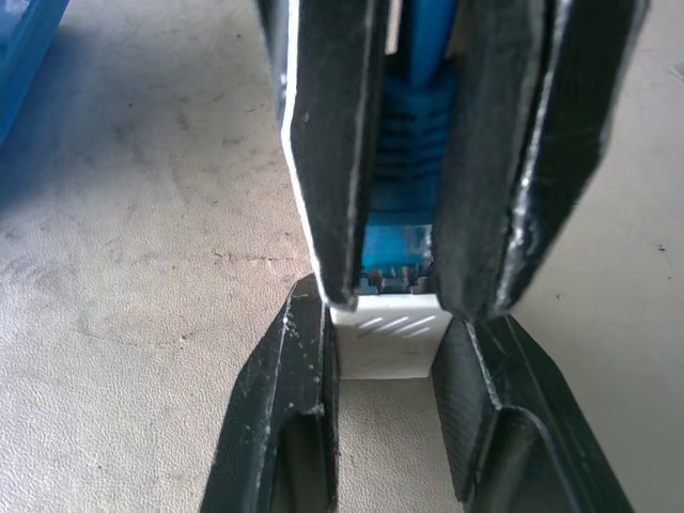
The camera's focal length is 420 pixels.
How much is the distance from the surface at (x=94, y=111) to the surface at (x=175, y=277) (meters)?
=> I get 0.072 m.
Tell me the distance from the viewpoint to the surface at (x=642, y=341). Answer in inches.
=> 3.9 in or so.
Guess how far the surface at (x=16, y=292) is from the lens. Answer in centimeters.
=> It's about 10.4 cm away.
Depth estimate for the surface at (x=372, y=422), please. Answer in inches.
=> The surface at (x=372, y=422) sits about 3.3 in away.
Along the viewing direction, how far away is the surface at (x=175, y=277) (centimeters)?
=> Somewhere near 10.6 cm.
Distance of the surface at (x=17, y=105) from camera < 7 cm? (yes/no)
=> no
